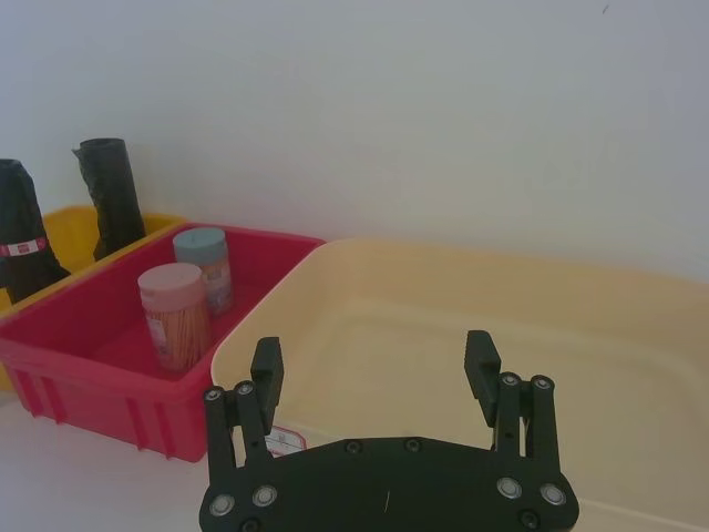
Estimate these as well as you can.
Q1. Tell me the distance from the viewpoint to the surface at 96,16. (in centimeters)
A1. 44.2 centimeters.

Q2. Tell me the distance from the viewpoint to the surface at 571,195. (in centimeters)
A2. 38.3 centimeters.

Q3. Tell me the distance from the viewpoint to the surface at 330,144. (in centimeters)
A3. 42.8 centimeters.

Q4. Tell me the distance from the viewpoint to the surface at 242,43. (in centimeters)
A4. 41.1 centimeters.

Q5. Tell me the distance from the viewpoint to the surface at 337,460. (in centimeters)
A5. 11.1 centimeters.

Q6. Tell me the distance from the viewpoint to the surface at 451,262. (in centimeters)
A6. 41.7 centimeters.

